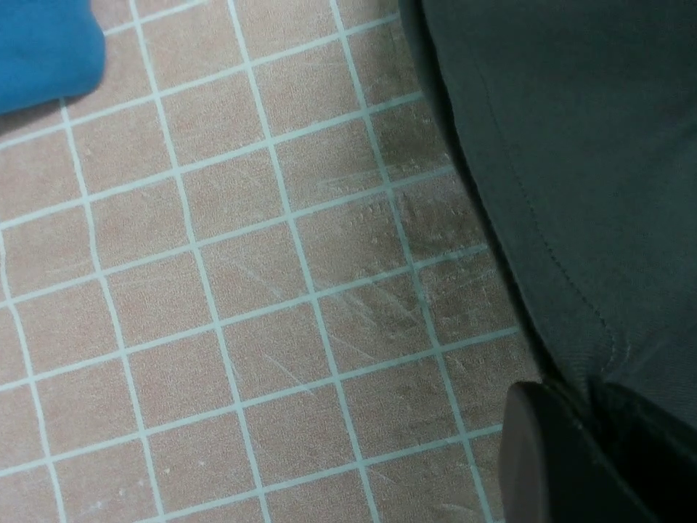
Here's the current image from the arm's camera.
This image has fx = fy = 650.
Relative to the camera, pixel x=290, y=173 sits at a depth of 314 mm.
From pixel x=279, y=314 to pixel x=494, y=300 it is 98 mm.
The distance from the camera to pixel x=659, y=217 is 265 mm.
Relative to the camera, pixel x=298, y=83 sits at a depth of 319 mm.
